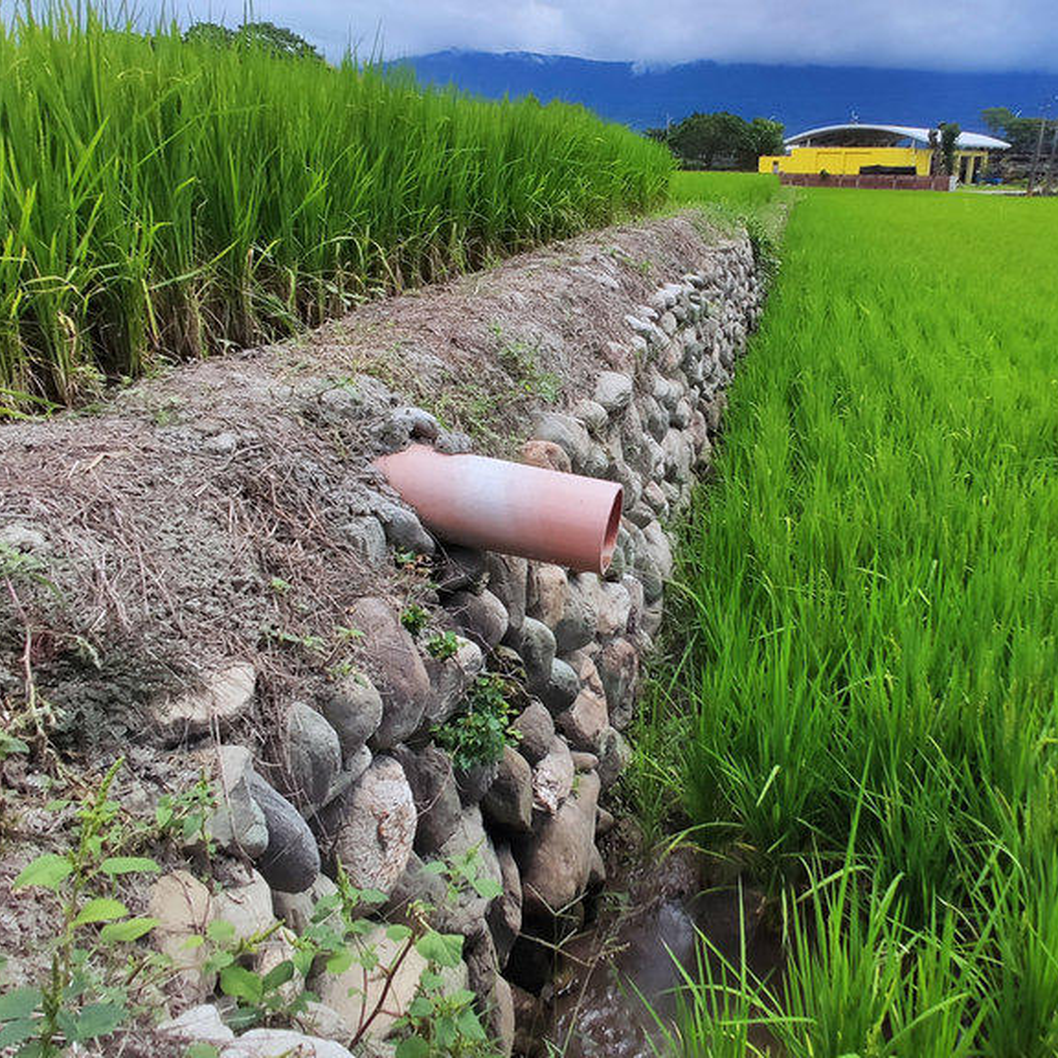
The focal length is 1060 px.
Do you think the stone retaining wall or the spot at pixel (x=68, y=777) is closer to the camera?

The spot at pixel (x=68, y=777)

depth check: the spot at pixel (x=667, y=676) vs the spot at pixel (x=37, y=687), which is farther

The spot at pixel (x=667, y=676)

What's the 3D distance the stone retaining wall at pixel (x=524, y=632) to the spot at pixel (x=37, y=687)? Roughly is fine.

~5 feet

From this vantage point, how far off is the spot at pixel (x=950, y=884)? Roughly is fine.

~11 feet

